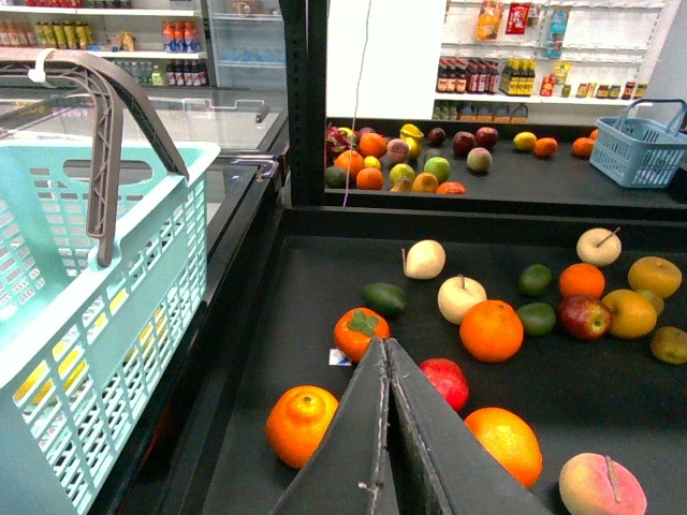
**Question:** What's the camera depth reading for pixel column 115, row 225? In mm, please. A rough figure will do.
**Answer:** 287 mm

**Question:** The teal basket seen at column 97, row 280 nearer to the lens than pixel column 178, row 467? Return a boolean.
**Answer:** true

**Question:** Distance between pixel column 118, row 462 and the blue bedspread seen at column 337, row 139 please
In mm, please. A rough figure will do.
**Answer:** not in the image

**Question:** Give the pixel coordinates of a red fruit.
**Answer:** column 444, row 381

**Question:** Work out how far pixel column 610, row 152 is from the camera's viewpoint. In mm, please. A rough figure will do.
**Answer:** 1414 mm

